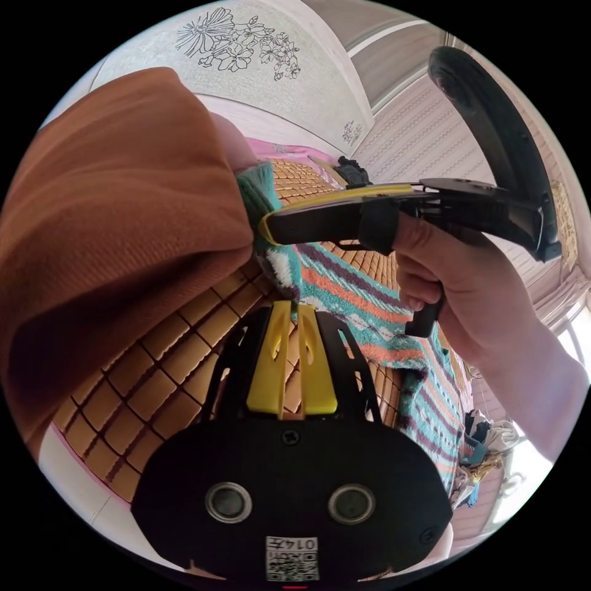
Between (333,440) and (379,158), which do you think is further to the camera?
(379,158)

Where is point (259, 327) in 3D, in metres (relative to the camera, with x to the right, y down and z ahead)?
(-0.021, 0.014, 0.094)

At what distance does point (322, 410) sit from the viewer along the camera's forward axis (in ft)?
0.199

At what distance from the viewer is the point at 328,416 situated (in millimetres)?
60

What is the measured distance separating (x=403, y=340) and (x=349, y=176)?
40.56 inches

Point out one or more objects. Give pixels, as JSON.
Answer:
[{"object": "brown pillow", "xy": [111, 215]}, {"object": "patterned sweater", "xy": [364, 301]}, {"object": "bamboo mat", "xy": [166, 362]}]

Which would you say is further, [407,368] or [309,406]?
[407,368]

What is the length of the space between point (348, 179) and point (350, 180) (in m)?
0.018

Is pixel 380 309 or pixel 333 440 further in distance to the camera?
pixel 380 309

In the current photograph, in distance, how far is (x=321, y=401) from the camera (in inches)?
2.48

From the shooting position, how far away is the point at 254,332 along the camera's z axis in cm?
9.2

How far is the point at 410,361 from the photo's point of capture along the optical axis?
0.861 feet

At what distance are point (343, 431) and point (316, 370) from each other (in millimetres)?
31

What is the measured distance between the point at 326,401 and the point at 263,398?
25 millimetres

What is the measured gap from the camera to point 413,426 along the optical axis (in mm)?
212

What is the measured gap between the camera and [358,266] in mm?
355

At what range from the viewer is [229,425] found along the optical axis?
0.158ft

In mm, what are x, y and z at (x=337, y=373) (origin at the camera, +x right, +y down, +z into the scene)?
(18, 32, 73)
